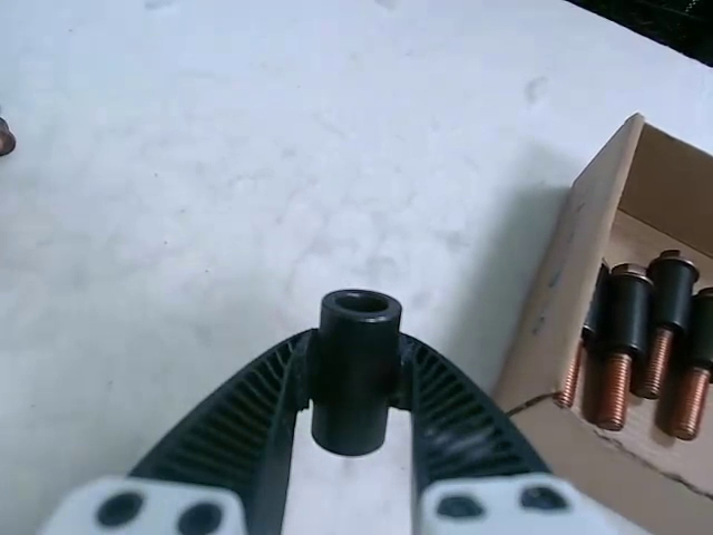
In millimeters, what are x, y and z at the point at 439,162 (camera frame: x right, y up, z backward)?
(37, 54, -258)

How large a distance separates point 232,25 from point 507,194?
179 millimetres

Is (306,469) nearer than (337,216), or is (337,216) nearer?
(306,469)

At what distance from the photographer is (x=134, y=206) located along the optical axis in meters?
0.207

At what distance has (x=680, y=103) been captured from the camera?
32.8cm

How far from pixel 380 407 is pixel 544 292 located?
0.364 feet

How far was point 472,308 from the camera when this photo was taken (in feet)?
0.709

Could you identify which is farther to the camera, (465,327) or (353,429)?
(465,327)

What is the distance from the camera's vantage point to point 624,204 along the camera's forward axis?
0.258 meters

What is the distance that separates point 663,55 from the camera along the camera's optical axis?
13.89 inches

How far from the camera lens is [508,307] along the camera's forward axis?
22.1cm

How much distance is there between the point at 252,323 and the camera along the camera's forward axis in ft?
0.626

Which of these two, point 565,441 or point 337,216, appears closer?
point 565,441

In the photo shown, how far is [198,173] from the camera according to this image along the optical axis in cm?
22.3

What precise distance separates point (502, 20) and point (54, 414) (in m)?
0.334

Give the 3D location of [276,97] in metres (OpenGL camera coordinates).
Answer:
(-0.047, 0.087, -0.258)

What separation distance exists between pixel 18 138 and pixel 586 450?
0.250 m

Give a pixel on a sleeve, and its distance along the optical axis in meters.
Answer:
(357, 385), 0.121 meters
